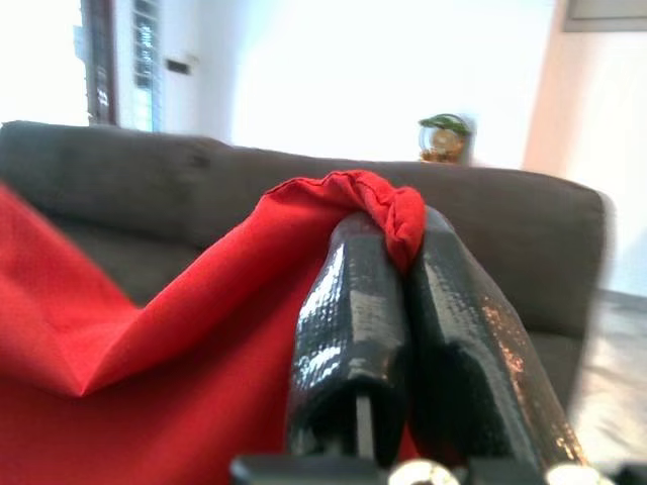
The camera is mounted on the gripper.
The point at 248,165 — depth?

73.4 centimeters

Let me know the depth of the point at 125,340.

8.5 centimeters

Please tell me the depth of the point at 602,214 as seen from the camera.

59.0 centimeters

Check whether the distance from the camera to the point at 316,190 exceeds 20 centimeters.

no

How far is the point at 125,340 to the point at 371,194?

5.9 centimeters

